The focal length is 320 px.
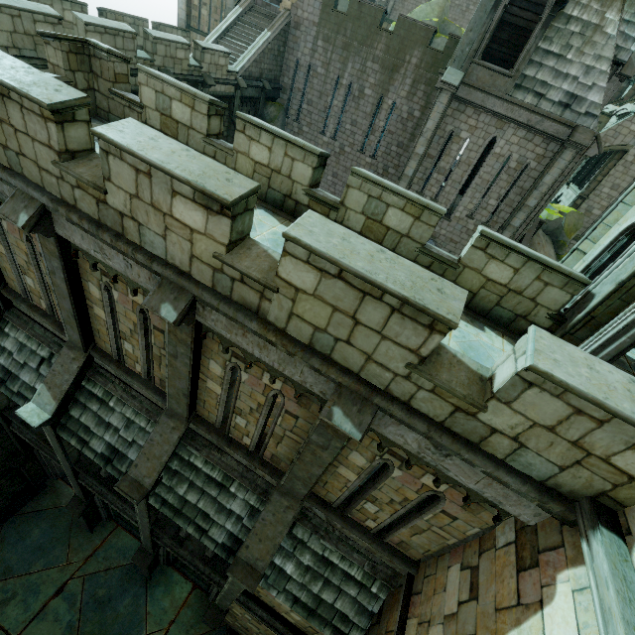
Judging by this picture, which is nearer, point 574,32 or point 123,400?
point 123,400

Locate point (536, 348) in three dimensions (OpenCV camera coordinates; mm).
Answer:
(2327, 332, 3377)

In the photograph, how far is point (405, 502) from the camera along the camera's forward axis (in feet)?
19.1

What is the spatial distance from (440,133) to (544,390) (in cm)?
1842

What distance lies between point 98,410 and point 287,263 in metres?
7.74

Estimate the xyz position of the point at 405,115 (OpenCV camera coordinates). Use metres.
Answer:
(5.72, -13.15, 20.67)

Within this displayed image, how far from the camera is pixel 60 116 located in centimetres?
449

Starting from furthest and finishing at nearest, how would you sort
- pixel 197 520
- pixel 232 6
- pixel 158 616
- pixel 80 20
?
pixel 232 6
pixel 158 616
pixel 80 20
pixel 197 520

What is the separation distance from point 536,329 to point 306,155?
5.36 meters

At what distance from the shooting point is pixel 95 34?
1176 cm

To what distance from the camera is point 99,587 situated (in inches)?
492

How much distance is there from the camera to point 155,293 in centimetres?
488

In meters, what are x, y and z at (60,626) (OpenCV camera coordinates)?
(-9.33, 11.19, 11.50)

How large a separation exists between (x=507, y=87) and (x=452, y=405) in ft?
59.8

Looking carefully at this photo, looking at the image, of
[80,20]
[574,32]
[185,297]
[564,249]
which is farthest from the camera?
[564,249]

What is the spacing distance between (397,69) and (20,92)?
21564mm

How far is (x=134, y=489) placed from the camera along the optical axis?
736cm

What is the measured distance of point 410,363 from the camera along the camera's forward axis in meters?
3.89

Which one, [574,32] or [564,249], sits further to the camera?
[564,249]

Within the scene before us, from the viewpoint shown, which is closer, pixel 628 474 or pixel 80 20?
pixel 628 474

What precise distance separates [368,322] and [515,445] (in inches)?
91.7

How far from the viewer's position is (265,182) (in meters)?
7.30

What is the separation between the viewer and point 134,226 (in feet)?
15.8
